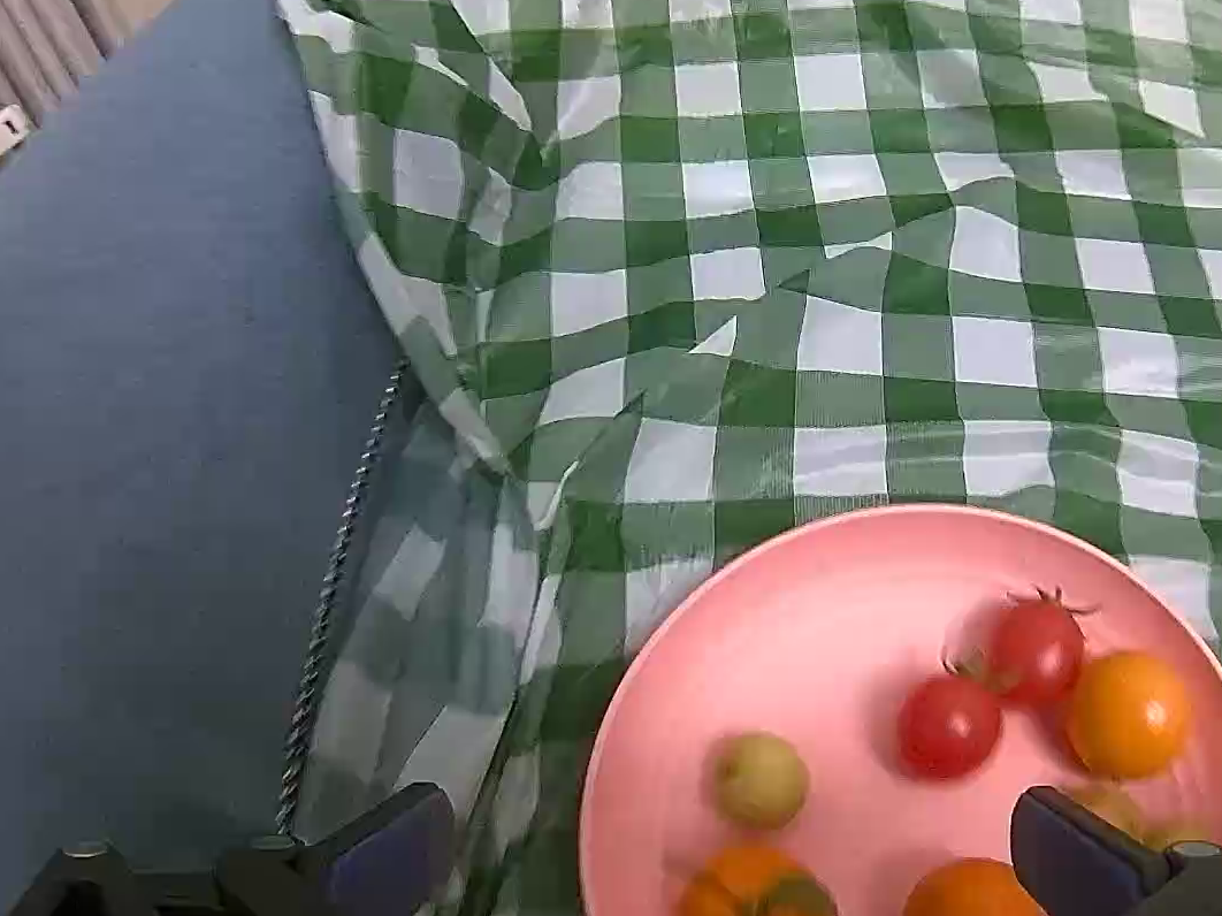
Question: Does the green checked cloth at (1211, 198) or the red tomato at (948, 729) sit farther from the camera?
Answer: the green checked cloth

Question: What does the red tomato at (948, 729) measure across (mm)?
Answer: 29 mm

